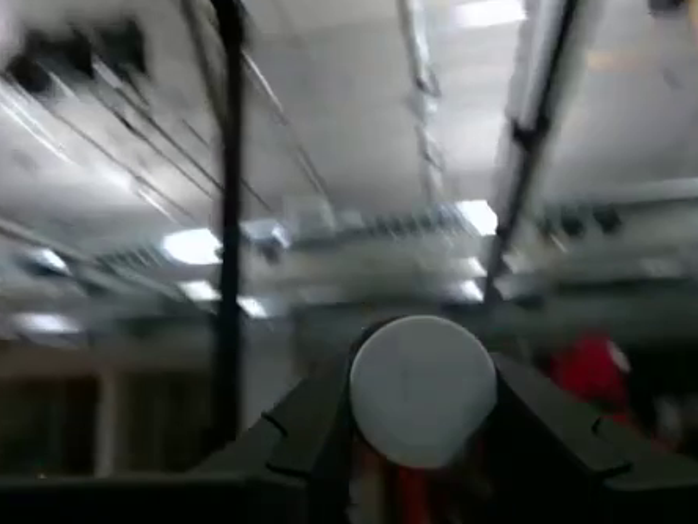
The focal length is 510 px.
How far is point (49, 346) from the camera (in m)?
3.680
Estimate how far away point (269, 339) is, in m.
3.870
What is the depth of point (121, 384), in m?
3.636
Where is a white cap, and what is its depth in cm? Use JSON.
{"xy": [422, 367], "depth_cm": 9.3}
